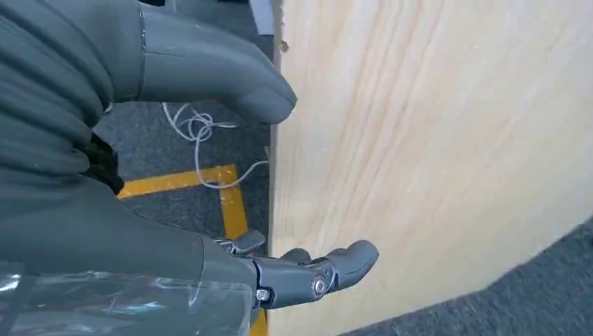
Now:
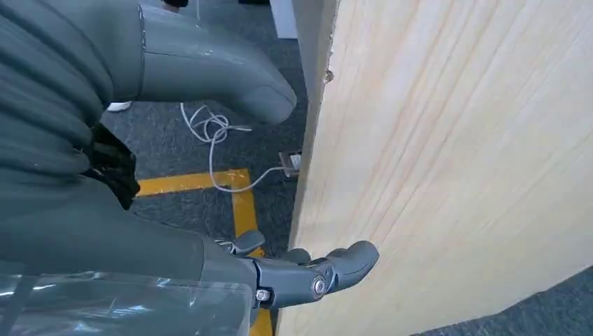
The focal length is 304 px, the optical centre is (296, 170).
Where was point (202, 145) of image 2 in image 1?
[187, 144]
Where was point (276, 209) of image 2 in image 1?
[264, 202]
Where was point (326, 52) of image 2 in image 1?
[279, 23]
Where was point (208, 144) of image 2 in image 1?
[193, 142]
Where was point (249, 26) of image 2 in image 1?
[229, 23]
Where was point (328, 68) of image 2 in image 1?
[282, 38]
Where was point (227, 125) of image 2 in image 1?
[211, 123]
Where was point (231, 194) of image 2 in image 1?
[218, 191]
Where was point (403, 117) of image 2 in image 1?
[359, 87]
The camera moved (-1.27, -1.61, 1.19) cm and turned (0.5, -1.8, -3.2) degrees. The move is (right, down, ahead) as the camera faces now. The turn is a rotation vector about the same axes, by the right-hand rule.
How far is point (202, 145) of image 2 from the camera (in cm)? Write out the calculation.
In image 1: (187, 144)
Lens distortion: small
Without the rotation = (187, 144) rotated by (-0.5, 1.8, 3.2) degrees = (199, 141)
Shift in y = 141 - 145 = -4 px, too small to triangulate
Estimated depth ≈ 102.2 cm
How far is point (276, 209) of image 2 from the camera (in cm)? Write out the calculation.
In image 1: (264, 202)
Lens distortion: small
Without the rotation = (264, 202) rotated by (-0.5, 1.8, 3.2) degrees = (272, 203)
Shift in y = 203 - 209 = -6 px, too small to triangulate
Estimated depth ≈ 89.8 cm
